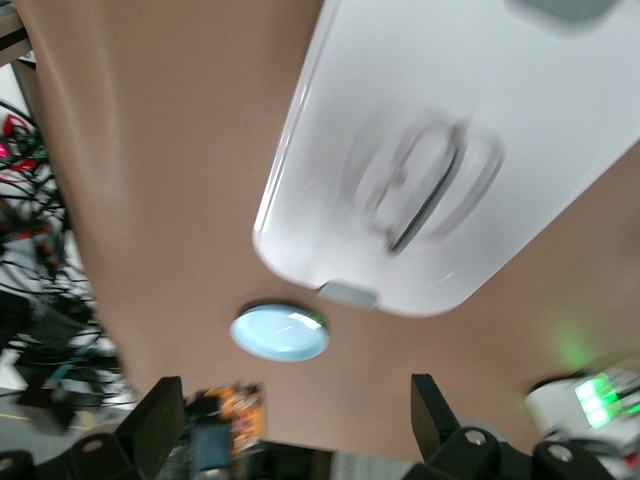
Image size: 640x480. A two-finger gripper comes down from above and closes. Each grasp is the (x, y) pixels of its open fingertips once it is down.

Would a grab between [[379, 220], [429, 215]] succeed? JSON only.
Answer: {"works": true}

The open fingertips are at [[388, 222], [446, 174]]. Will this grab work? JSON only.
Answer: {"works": false, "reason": "finger_hits_object"}

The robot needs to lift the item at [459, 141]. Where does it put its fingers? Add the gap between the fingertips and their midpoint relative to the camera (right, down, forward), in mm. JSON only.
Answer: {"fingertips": [[393, 187], [441, 205]], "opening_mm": 44, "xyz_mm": [77, -36, 310]}

